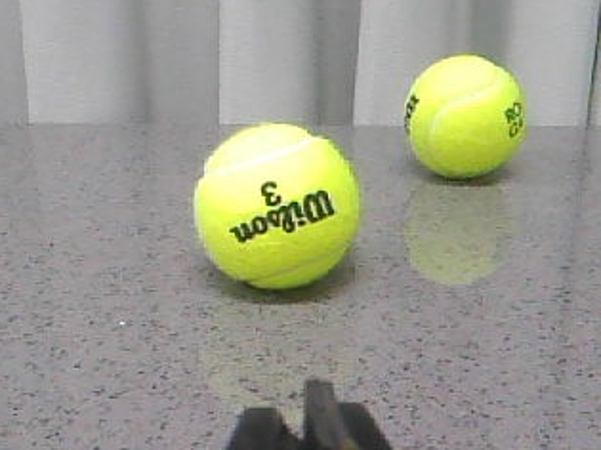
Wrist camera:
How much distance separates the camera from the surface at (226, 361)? 34.1 centimeters
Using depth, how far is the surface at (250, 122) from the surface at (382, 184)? 16.4 centimeters
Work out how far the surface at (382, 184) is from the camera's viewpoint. 54.2 centimeters
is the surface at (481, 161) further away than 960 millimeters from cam no
